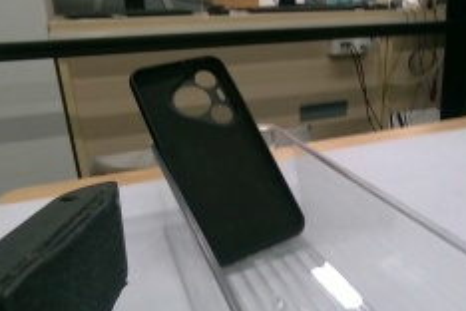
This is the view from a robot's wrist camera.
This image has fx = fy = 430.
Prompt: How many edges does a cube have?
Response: A cube has twelve edges.

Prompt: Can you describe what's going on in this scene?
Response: A black phone case with camera cutouts leans upright in a clear plastic container on a pale tabletop. A dark gripper finger pokes in at the lower left. Behind the table are a dark horizontal bar, beige panels and some hanging cables.

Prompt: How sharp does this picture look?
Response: It looks rather soft and a bit grainy, with little fine detail.

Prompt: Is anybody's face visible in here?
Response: No, there's no face in view.

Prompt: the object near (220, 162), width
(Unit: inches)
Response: Approx. 3.1 in.

